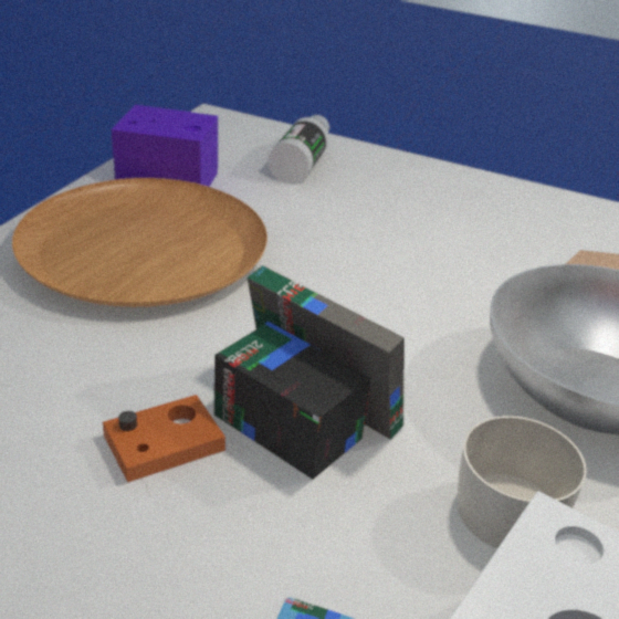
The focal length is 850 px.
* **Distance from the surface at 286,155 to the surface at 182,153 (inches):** 5 inches
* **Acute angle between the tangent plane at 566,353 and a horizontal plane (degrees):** 2 degrees
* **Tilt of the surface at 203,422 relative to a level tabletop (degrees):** 0 degrees
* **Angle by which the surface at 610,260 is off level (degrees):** 16 degrees
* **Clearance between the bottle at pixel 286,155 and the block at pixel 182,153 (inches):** 2 inches
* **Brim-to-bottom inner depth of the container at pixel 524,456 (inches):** 2 inches
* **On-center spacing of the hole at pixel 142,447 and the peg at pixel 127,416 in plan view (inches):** 1 inch
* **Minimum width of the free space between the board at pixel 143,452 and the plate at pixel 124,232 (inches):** 5 inches
